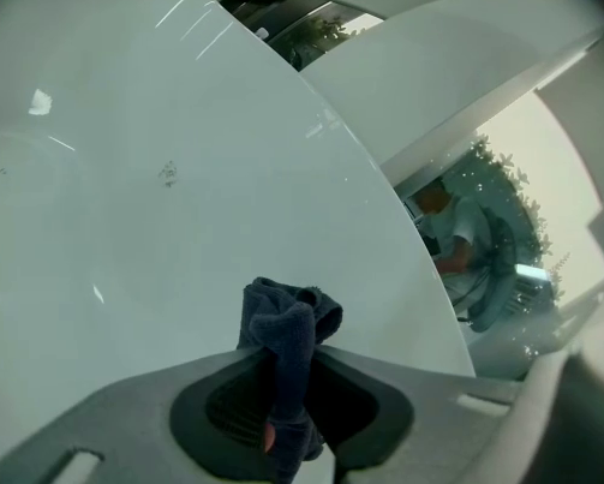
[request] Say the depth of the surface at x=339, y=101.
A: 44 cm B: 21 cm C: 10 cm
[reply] B
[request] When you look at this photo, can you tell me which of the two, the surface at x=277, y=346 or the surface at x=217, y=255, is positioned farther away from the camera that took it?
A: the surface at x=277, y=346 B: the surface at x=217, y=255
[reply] B
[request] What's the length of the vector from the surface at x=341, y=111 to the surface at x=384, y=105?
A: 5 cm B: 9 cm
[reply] A
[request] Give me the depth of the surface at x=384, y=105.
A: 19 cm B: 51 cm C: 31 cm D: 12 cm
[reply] A
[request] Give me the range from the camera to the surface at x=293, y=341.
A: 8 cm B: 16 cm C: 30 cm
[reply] A
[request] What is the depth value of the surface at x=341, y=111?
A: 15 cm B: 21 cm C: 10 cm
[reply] B
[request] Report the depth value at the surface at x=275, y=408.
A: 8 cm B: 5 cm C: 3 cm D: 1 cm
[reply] A
